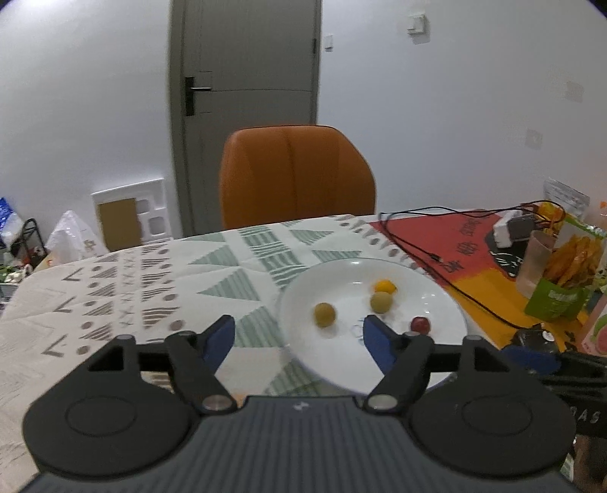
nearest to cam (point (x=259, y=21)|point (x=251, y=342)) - point (x=251, y=342)
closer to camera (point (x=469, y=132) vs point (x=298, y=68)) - point (x=469, y=132)
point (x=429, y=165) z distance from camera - 94 centimetres
